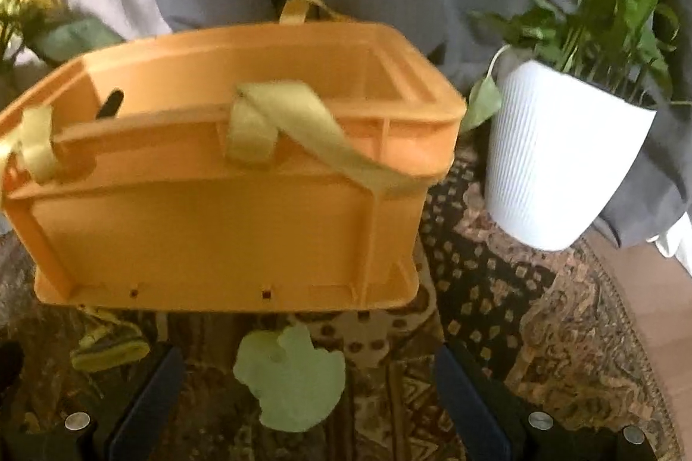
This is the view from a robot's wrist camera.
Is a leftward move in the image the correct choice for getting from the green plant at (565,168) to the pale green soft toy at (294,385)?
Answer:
yes
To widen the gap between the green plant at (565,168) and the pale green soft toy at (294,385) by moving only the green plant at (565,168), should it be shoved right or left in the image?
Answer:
right
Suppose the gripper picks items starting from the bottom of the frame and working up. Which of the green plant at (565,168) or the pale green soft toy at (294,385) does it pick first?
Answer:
the pale green soft toy
